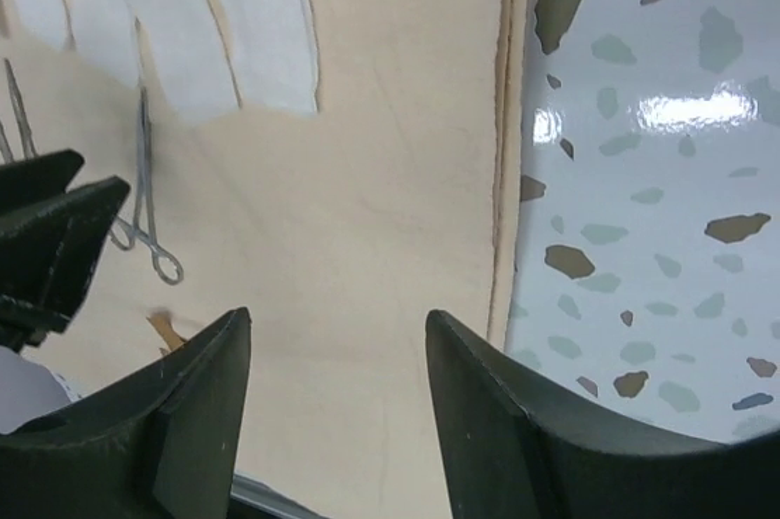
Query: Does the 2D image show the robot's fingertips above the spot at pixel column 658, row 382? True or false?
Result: True.
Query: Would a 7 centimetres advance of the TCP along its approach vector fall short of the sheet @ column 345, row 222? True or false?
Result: True.
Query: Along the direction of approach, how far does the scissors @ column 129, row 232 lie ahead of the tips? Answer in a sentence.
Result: Measured along the approach axis, the fingertips are short of the scissors @ column 129, row 232 by 0.193 metres.
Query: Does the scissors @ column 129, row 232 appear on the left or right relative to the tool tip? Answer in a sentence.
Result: The lateral correction needed for the scissors @ column 129, row 232 is to the left.
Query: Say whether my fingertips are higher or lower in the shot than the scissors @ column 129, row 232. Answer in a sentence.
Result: The fingertips are lower in the shot.
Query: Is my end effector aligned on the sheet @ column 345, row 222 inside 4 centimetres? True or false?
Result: False.
